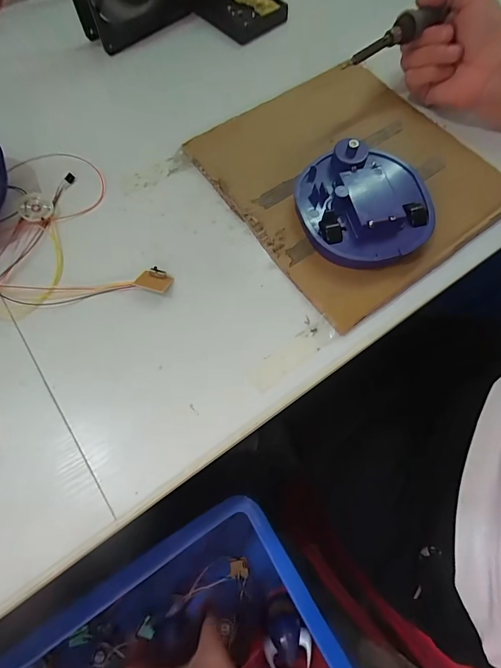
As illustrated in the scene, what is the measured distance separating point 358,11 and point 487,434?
500 mm

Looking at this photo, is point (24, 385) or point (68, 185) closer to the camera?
point (24, 385)

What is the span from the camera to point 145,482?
0.736ft

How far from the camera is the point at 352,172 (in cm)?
27.8

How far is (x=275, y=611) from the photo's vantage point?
18.60 inches

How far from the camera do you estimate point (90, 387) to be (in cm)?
24.3

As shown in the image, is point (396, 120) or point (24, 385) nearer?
point (24, 385)

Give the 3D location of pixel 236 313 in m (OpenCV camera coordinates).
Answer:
(-0.011, -0.016, 0.270)

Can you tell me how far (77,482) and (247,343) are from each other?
0.475ft

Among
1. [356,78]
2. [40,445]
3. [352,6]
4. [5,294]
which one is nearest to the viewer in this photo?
[40,445]

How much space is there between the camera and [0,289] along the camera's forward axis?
0.839 feet

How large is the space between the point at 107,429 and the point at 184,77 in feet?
1.393

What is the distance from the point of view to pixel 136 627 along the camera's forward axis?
0.482 meters

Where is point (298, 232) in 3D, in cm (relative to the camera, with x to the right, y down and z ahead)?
(4.0, -8.3, 28.7)

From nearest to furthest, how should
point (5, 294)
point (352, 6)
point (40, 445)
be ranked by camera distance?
point (40, 445), point (5, 294), point (352, 6)

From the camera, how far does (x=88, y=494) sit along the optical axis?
22.0 centimetres

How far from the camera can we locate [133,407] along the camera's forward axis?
240 mm

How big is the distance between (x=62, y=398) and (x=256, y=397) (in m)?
0.135

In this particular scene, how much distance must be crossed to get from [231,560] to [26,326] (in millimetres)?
450

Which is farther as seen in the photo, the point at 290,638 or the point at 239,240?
the point at 290,638

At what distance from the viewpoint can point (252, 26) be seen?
1.251ft

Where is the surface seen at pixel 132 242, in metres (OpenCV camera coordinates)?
(-0.097, -0.076, 0.288)

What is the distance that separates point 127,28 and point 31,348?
340 mm
